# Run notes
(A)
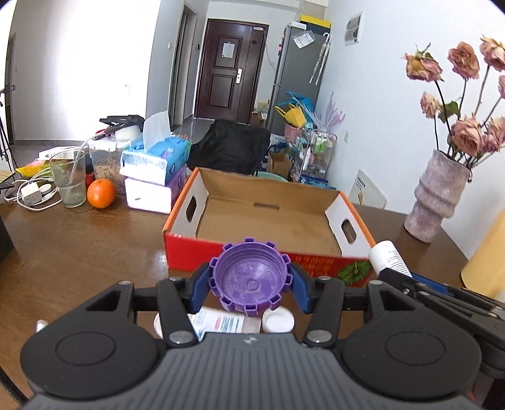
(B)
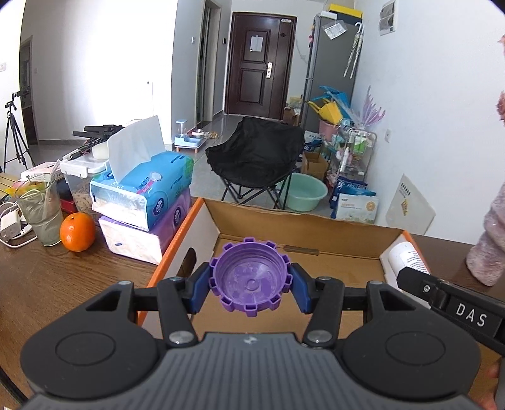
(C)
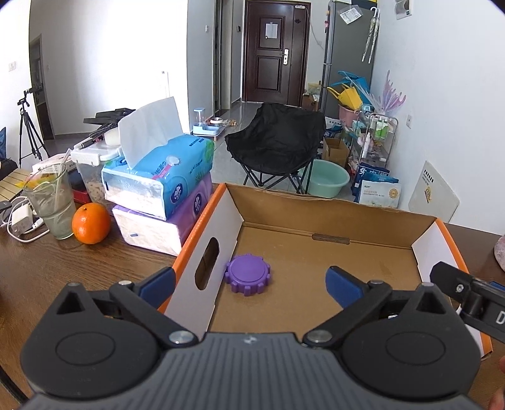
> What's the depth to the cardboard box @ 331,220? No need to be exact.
The camera is 31cm from the cardboard box @ 331,220.
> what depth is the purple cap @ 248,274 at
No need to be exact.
The depth is 26cm.
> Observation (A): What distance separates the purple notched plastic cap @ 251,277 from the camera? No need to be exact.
15cm, roughly.
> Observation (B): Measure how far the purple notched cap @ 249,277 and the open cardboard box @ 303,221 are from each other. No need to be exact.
Looks like 20cm.
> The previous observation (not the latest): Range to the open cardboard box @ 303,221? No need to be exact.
That's 34cm.
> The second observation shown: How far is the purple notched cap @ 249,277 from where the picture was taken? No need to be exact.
Maybe 15cm.
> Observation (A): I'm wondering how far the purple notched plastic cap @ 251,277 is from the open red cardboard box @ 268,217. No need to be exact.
Roughly 35cm.
